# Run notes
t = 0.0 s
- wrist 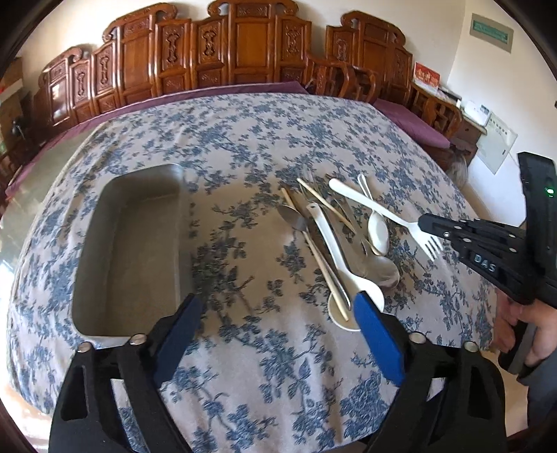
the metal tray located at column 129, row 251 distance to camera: 21.9 cm
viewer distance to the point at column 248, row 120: 44.0 cm
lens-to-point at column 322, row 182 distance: 31.9 cm
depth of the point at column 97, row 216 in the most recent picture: 19.3 cm
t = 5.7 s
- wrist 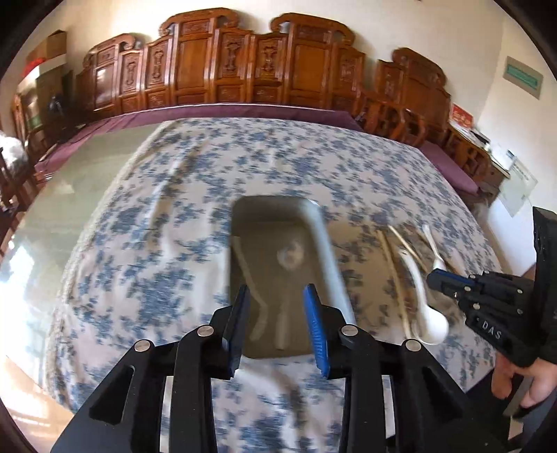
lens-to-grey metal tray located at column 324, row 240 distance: 27.0 cm
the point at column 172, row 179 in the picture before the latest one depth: 25.5 cm
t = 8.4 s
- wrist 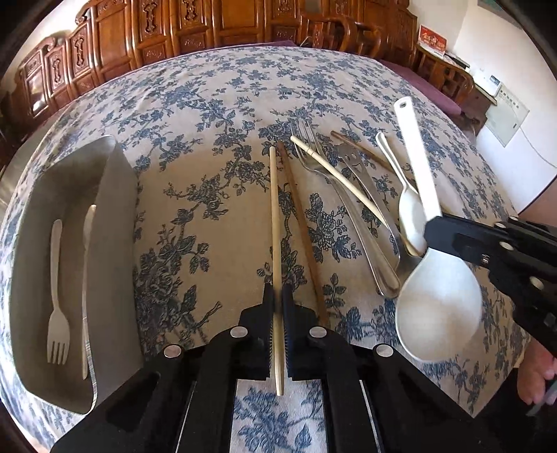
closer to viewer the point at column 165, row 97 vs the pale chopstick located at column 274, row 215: the pale chopstick located at column 274, row 215
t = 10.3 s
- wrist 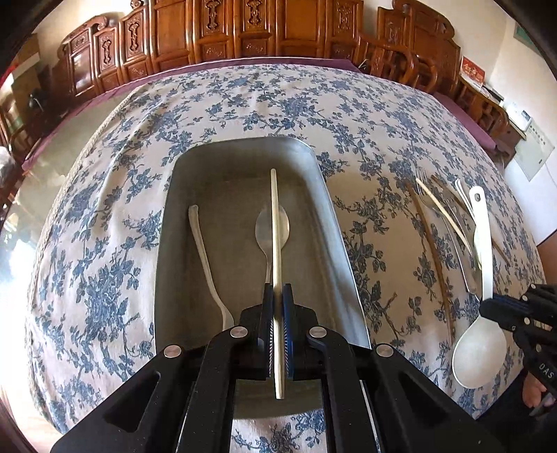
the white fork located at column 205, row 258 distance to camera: 17.6 cm
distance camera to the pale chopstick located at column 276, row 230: 14.8 cm
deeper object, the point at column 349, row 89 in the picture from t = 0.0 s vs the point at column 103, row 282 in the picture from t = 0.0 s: the point at column 349, row 89 in the picture from t = 0.0 s
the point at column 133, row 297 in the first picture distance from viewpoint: 18.9 cm
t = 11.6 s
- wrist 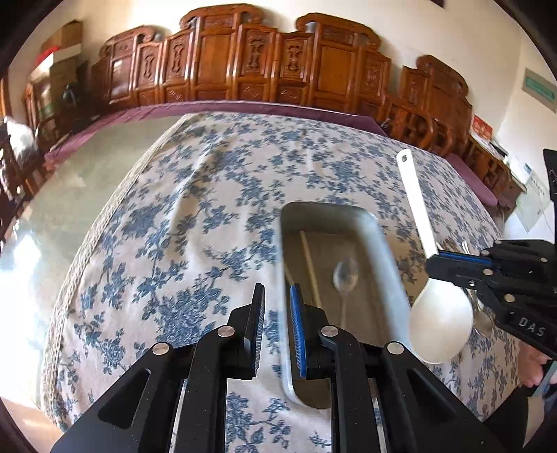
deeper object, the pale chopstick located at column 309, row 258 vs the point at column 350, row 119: the point at column 350, row 119
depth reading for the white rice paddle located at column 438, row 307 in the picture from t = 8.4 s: 9.5 cm
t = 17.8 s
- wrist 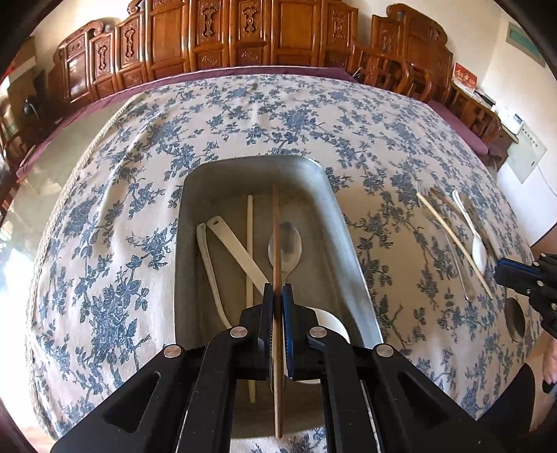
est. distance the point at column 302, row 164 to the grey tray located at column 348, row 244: 9.1 cm
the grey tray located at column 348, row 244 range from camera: 14.6 cm
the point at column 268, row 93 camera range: 39.1 cm
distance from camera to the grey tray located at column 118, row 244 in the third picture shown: 11.9 cm
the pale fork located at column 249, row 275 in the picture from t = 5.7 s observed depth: 27.4 cm
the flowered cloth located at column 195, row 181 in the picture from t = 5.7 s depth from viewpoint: 38.6 cm
